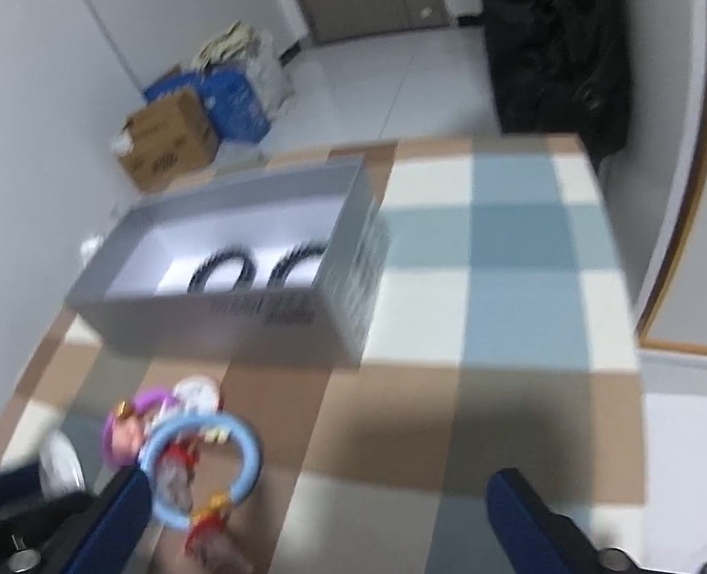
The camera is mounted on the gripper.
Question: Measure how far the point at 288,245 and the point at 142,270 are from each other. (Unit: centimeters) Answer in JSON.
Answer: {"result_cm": 11.5}

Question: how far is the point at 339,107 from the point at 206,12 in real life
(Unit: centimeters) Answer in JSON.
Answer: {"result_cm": 81.5}

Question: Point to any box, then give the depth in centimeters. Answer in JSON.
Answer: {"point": [243, 328], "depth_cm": 19.6}

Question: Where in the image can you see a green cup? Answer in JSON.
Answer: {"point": null}

